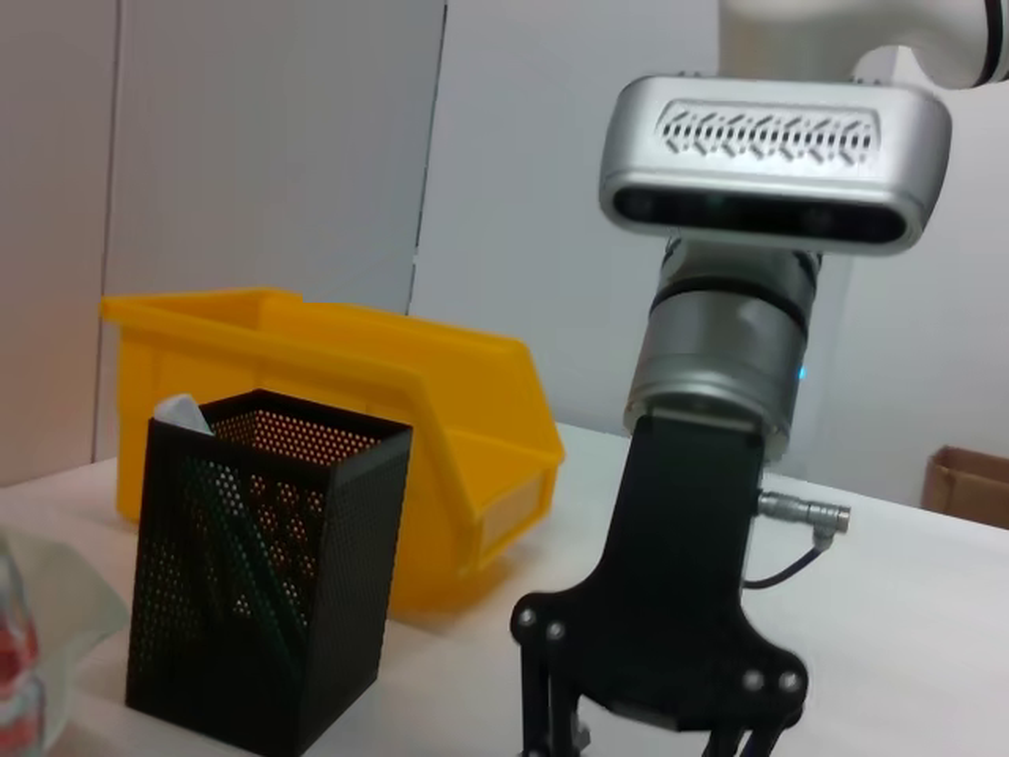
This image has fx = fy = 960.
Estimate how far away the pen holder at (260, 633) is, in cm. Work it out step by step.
Real size ≈ 9.6 cm
Edge pixels: (136, 558), (390, 589)
Size in the image = sqrt((390 - 136)^2 + (589 - 558)^2) = 256 px
Depth = focal length * real size / size in the image = 960 * 9.6 / 256 = 36.0 cm
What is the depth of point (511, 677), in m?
0.418
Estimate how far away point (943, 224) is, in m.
2.411
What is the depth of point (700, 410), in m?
0.268
